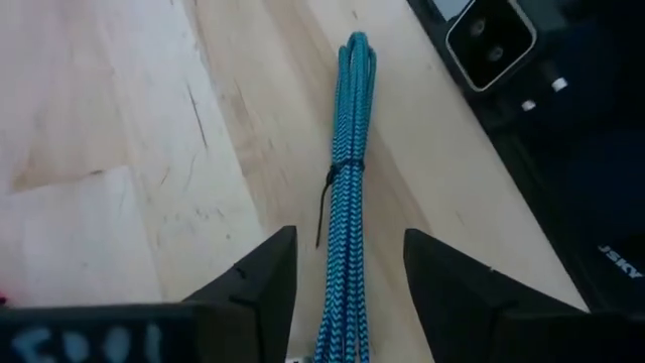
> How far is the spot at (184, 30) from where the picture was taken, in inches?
6.9 in
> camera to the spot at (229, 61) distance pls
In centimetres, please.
17.5 cm
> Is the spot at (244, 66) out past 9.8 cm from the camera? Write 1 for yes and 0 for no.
1
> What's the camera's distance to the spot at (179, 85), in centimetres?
16.3 cm
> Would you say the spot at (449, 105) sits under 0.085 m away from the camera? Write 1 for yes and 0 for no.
0
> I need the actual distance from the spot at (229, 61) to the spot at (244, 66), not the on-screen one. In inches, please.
0.3 in
